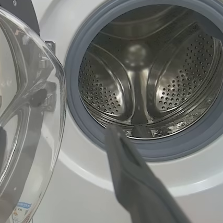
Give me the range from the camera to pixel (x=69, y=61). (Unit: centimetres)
46.6 cm

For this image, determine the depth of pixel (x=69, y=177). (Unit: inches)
23.3 in

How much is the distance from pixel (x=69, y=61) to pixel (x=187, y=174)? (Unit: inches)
12.8 in

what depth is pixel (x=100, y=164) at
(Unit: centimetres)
55.9 cm

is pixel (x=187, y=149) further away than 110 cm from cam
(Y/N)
N

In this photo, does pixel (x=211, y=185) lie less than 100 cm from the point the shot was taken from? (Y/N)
Y

